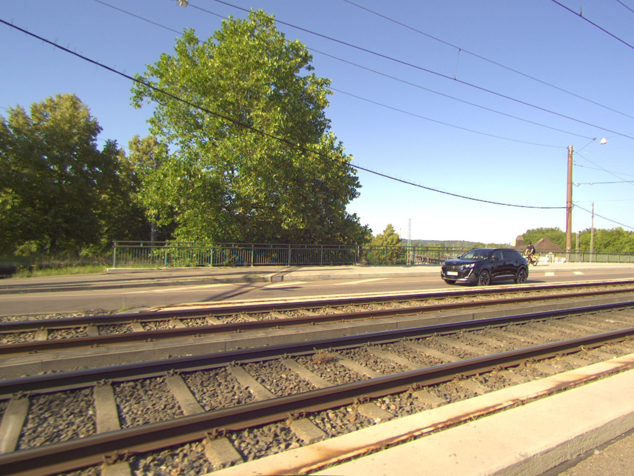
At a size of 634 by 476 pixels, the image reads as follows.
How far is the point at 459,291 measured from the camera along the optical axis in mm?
11256

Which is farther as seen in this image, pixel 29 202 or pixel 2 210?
pixel 29 202

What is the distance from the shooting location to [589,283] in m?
15.1

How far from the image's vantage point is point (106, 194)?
111 ft

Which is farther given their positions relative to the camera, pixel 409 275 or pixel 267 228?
pixel 267 228

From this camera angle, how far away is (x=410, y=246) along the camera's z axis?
27.9 m

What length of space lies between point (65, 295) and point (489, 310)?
10.5 m

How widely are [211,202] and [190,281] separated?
221 inches

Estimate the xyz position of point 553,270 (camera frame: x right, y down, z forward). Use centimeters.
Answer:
(1469, 197, 2485)

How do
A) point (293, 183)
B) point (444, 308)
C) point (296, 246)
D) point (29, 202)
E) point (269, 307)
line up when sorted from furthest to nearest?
point (29, 202) → point (296, 246) → point (293, 183) → point (444, 308) → point (269, 307)

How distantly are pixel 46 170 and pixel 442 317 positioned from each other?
2845cm

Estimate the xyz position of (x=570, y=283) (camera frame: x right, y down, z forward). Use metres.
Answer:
(9.19, 1.58, 14.52)

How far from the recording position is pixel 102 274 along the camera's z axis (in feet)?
48.5

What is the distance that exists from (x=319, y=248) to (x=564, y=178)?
30055mm

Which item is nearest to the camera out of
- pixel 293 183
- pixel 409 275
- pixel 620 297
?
pixel 620 297

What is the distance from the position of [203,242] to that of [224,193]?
9.10ft

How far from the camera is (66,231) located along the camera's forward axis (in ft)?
93.4

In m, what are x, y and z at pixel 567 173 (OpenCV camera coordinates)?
(25.14, -6.22, 40.25)

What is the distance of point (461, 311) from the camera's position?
7.65m

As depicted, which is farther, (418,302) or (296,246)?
(296,246)

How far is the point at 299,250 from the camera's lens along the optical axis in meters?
23.7

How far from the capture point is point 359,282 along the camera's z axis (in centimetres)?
1512

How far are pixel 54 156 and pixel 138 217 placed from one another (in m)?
9.54
